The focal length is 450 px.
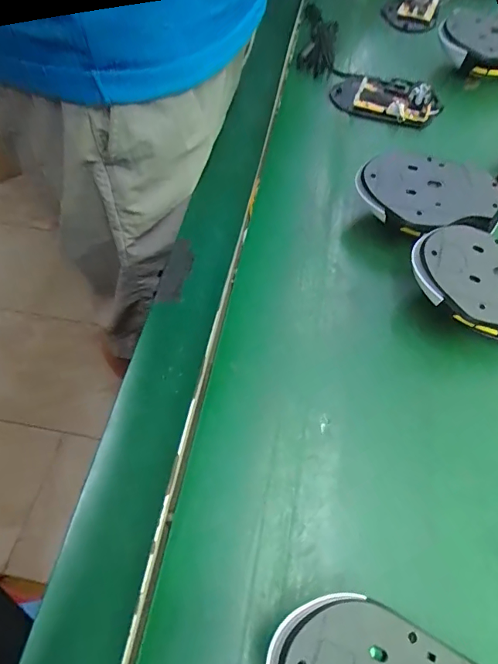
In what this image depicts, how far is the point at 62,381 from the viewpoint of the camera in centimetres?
128.2

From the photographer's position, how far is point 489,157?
47.3cm

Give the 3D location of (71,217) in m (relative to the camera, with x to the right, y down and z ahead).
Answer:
(-0.196, -0.126, 0.494)

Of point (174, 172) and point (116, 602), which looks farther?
point (174, 172)

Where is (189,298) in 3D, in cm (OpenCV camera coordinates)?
(-4.5, -2.6, 34.0)

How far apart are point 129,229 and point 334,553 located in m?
0.338

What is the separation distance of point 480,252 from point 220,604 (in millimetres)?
294

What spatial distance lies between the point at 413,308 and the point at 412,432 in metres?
0.106

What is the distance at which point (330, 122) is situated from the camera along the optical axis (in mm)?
505

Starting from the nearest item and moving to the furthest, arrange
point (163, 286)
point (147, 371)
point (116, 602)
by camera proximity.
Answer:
1. point (116, 602)
2. point (147, 371)
3. point (163, 286)

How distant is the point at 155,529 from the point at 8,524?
958mm

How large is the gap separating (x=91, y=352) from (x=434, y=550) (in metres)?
1.143

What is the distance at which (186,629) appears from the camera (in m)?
0.233

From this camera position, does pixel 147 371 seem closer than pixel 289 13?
Yes

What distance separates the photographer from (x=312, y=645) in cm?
18.9

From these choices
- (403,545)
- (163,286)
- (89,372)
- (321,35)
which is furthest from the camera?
(89,372)

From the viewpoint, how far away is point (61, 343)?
1.299m

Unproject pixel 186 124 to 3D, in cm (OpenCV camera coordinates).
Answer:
(-5.3, -17.6, 37.9)

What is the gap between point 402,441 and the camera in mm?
305

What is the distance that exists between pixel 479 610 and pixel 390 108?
0.483 metres

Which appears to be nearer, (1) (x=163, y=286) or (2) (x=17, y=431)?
(1) (x=163, y=286)

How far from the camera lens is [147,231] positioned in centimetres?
43.9

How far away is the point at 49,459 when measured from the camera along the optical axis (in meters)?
1.060
